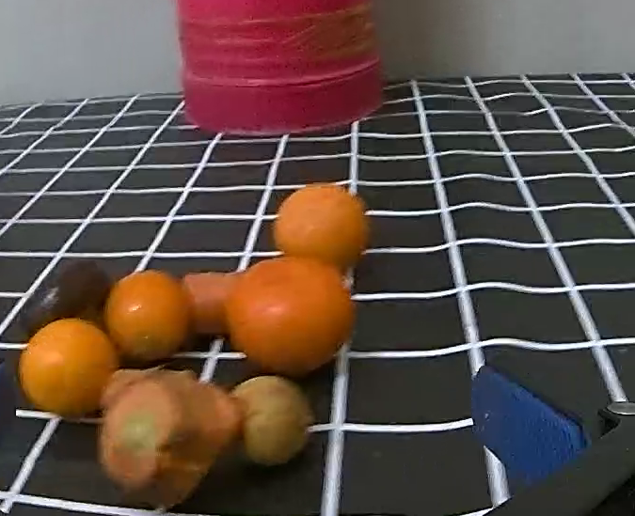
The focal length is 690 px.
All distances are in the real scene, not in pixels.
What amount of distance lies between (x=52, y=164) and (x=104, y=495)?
308 mm

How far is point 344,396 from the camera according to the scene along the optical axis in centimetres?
22.5

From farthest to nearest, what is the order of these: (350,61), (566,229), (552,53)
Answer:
(552,53) > (350,61) > (566,229)

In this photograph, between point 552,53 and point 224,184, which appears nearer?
point 224,184

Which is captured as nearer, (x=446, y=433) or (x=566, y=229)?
(x=446, y=433)

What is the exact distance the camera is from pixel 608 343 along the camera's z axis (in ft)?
0.78

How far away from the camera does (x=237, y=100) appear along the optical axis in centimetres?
45.9

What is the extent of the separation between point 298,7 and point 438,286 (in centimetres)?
23.6

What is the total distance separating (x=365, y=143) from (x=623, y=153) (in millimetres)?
162

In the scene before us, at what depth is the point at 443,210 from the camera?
0.35 meters

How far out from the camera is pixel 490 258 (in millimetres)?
301

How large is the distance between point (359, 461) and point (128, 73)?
0.49m

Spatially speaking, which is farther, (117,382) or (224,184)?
(224,184)

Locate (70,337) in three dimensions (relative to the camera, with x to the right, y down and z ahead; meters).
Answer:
(-0.076, 0.026, 0.209)

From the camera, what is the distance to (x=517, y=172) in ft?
1.27

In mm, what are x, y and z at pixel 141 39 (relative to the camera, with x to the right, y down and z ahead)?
(-153, -191, 582)

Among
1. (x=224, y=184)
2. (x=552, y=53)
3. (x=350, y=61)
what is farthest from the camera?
(x=552, y=53)

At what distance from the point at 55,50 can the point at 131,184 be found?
27.1cm

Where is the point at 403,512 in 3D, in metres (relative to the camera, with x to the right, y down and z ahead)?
(0.024, 0.068, 0.179)

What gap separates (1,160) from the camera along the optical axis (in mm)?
458

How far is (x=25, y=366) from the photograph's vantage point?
0.21 m

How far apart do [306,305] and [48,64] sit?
484 millimetres

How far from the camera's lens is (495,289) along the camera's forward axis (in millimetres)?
278
